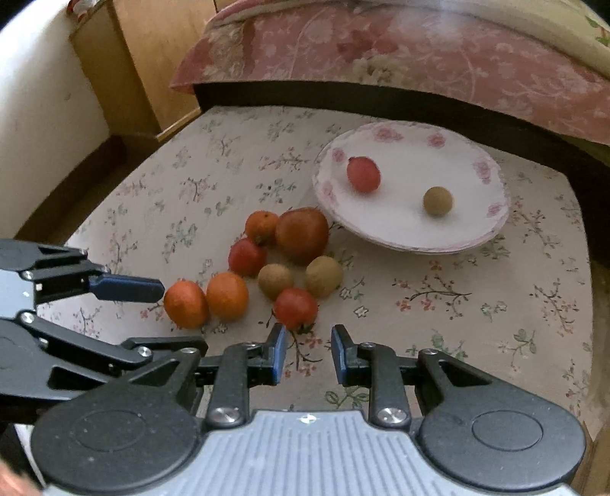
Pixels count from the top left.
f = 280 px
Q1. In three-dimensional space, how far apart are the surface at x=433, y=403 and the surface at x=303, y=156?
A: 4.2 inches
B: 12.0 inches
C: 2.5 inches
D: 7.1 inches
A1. B

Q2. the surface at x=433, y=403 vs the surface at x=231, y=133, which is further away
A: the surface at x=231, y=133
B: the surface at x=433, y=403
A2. A

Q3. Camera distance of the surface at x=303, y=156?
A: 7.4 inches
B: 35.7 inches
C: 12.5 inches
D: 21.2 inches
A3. C

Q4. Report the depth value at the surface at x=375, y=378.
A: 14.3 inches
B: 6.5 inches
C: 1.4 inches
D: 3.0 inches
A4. D

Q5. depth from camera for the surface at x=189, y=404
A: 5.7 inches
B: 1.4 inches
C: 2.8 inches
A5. C

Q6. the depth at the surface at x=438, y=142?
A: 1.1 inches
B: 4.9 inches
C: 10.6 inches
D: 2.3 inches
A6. C

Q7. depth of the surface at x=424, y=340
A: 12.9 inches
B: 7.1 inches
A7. B

